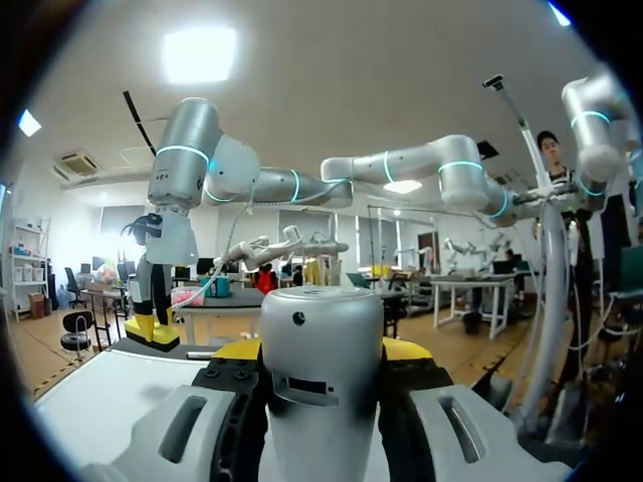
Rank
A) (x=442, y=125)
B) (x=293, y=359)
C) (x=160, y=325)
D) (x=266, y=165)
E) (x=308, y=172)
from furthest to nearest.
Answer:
1. (x=308, y=172)
2. (x=266, y=165)
3. (x=442, y=125)
4. (x=160, y=325)
5. (x=293, y=359)

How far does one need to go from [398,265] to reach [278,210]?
10.238 feet

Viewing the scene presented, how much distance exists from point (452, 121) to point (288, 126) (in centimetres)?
199.9

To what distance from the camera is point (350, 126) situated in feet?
7.383

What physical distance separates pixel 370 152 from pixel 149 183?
3057 millimetres

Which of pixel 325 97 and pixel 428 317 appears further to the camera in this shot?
pixel 428 317

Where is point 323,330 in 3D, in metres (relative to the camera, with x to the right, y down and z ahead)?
(-0.001, 0.027, 0.067)

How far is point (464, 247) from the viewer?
3.397m

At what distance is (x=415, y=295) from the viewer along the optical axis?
4.503 meters

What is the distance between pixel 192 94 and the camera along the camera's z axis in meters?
1.381

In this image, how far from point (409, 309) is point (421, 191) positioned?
249.7 centimetres

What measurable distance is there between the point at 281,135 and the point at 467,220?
416.8 centimetres

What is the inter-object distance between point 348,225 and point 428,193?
2.045 meters

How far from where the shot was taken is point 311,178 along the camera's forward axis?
57.6 cm

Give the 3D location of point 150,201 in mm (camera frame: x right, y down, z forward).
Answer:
(-268, -72, 235)

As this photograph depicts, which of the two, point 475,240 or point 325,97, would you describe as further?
point 475,240

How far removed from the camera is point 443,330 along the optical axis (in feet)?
8.646

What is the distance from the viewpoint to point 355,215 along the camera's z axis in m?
5.050

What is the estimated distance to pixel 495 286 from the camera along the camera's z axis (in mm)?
2022

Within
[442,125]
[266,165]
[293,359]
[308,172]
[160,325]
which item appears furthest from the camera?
[308,172]

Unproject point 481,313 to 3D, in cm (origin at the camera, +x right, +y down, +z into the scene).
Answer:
(234.2, 98.7, 247.5)

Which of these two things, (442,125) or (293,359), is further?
(442,125)

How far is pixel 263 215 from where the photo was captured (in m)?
4.621
